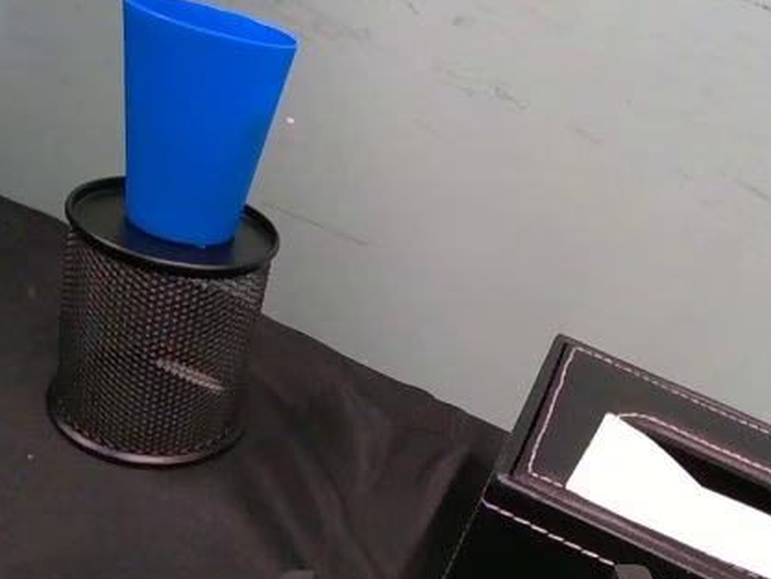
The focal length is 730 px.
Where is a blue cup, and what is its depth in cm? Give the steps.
Position in the image: (204, 65)
Edge pixels: (126, 102), (261, 145)
Size in the image = √((261 − 126)² + (145 − 102)²) = 142 px
True size ≈ 5.1 cm
Distance = focal length × true size / size in the image = 730 × 5.1 / 142 = 26.2 cm
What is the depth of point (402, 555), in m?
0.310
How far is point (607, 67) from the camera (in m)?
0.608
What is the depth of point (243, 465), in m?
0.329
